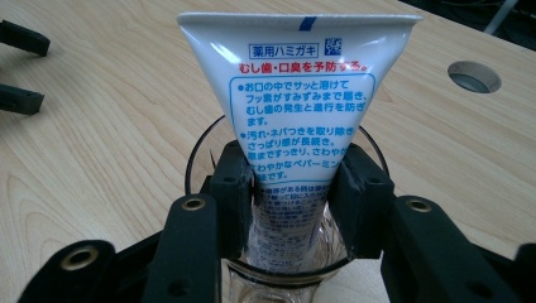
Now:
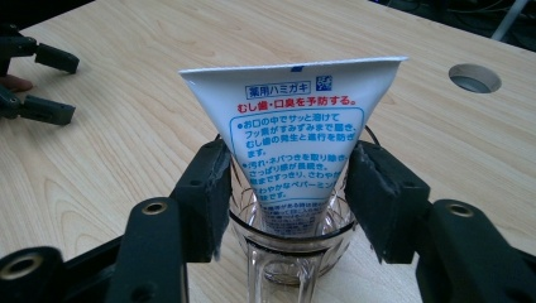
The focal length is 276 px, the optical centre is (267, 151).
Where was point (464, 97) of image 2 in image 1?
[463, 97]
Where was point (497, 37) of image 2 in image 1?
[489, 32]
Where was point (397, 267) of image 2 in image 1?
hidden
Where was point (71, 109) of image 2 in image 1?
[39, 97]
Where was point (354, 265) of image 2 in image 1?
[345, 277]
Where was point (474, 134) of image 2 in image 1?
[473, 137]
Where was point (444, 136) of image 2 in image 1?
[442, 139]
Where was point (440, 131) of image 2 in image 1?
[438, 133]
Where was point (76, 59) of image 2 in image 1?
[46, 40]
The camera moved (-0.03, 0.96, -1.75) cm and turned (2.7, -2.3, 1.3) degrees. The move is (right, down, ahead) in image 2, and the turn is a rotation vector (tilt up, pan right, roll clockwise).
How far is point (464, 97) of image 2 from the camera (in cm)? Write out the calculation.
Same point in image 1: (463, 97)
Lens distortion: small
With the camera's turn undone = (463, 97) rotated by (-2.7, 2.3, -1.3) degrees = (477, 104)
Parallax in x = 477 - 464 = 13 px
Pixels from centre = 477 - 267 = 210 px
Depth = (focal length * move right - pixels from centre * move ahead) / parallax = (276 * (-0.03) - 210 * (-1.75)) / 13 = (-8.28 - (-367.5)) / 13 = 359.22 / 13 = 27.6 cm
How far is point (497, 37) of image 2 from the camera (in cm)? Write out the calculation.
Same point in image 1: (489, 32)
Lens distortion: small
With the camera's turn undone = (489, 32) rotated by (-2.7, 2.3, -1.3) degrees = (500, 38)
Parallax in x = 500 - 497 = 3 px, too small to triangulate
Estimated depth ≈ 127.3 cm
